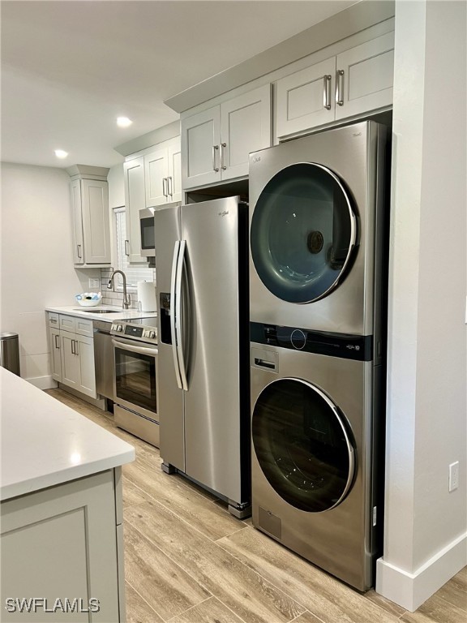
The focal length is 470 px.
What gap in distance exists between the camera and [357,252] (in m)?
1.89

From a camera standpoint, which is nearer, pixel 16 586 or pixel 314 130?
pixel 16 586

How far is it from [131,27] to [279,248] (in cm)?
127

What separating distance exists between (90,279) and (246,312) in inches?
150

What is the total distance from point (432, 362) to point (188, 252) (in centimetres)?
150

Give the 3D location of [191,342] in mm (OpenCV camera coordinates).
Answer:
(-250, 187, 2840)

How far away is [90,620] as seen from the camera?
46.4 inches

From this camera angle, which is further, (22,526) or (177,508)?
(177,508)

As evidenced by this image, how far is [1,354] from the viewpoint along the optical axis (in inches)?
196

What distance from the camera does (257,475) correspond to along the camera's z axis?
2.46 meters

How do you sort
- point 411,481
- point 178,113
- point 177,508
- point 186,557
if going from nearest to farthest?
1. point 411,481
2. point 186,557
3. point 177,508
4. point 178,113

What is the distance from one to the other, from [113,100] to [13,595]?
10.0ft

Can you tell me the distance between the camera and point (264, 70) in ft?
8.41

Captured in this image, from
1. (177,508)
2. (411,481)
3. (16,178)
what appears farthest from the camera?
(16,178)

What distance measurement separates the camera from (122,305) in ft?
18.1

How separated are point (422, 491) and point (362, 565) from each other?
1.32ft

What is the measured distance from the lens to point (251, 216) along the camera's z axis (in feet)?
7.82

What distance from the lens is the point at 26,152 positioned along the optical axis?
4.71 metres

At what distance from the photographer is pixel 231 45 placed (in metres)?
2.43

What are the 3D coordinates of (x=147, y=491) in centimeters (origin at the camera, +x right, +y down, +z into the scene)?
(-55, 114, 300)

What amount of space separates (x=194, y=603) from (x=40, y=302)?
430 centimetres

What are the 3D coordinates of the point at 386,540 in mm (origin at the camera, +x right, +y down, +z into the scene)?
(641, 960, 1991)

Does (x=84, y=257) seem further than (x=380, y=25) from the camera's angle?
Yes
